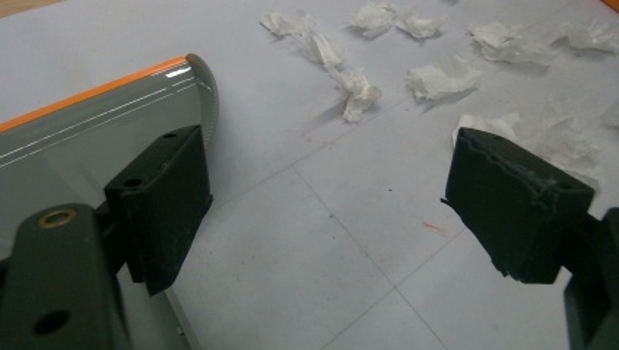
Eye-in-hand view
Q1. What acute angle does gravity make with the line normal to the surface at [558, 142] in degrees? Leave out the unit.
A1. 71

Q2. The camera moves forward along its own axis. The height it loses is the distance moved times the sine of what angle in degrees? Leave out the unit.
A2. 57

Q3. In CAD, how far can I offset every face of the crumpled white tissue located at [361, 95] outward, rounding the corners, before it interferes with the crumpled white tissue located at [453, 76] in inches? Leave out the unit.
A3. 1.2

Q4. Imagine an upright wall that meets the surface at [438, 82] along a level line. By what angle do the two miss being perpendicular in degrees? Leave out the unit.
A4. 9

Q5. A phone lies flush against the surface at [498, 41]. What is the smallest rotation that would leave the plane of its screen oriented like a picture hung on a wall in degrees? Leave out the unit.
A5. 85

